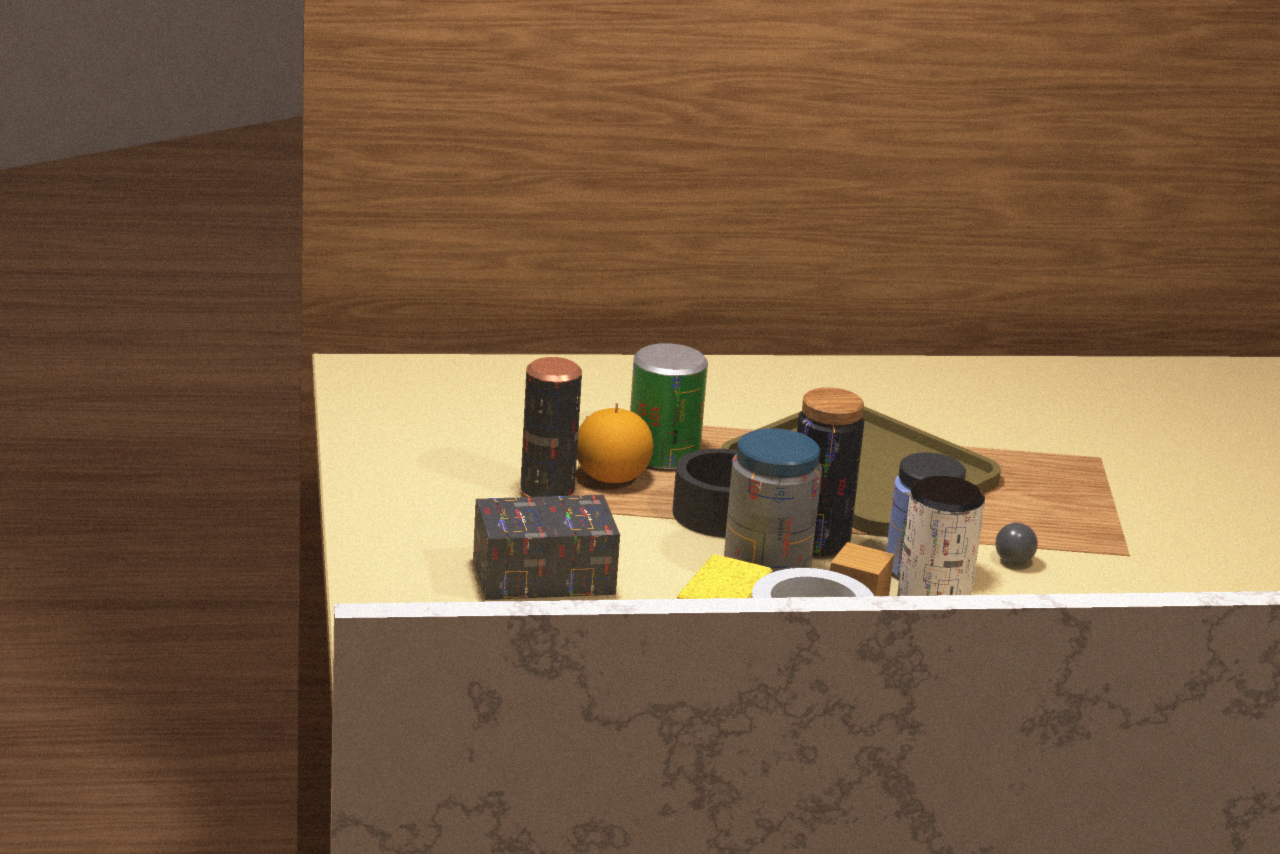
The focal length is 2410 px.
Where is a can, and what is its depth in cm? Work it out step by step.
Location: (670, 400)
Edge pixels: (661, 469), (672, 344)
Size in the image = √((672 - 661)² + (469 - 344)²) = 125 px
Physical size ≈ 12.4 cm
Depth = focal length · physical size / size in the image = 2410 · 12.4 / 125 = 239.1 cm
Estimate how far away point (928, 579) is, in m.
2.130
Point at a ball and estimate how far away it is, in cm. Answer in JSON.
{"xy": [1016, 543], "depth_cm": 224.8}
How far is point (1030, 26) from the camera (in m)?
2.647
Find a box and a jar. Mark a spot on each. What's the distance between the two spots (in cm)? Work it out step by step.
Box: pixel (545, 547), depth ≈ 213.0 cm
Jar: pixel (773, 499), depth ≈ 215.5 cm
Gap in the image plane ≈ 20.7 cm
Depth gap = 215.5 - 213.0 = 2.5 cm
Total distance = √(gap in the image plane² + depth gap²) = √(20.7² + 2.5²) = 20.9 cm
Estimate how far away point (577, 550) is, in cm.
213.8
